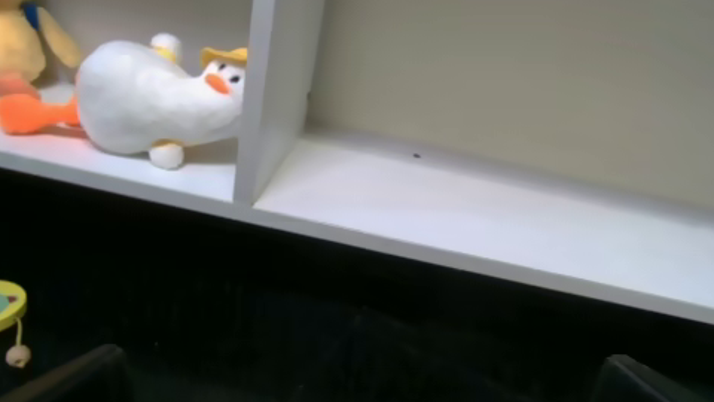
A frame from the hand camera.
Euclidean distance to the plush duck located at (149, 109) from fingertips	27.8 centimeters
